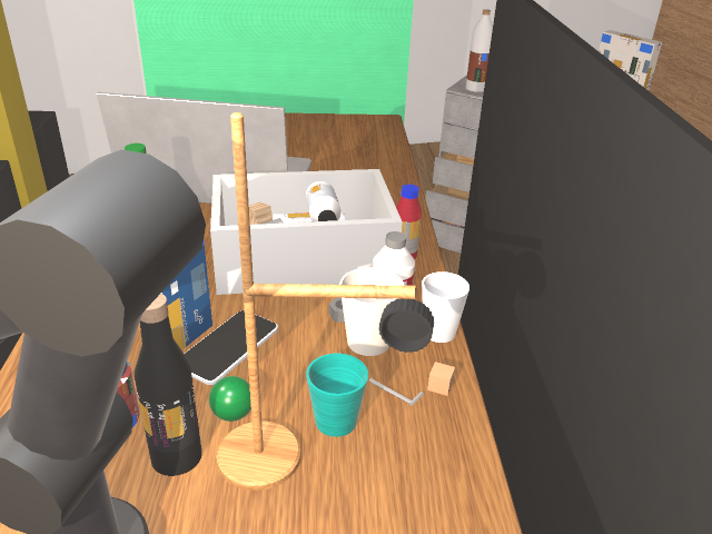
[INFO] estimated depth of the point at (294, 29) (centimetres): 167.8
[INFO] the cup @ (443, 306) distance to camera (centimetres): 95.7
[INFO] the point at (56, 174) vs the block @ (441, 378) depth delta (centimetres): 164.9
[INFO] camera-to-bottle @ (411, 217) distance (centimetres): 114.4
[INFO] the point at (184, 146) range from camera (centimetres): 126.8
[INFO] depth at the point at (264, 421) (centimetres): 84.1
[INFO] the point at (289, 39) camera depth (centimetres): 169.1
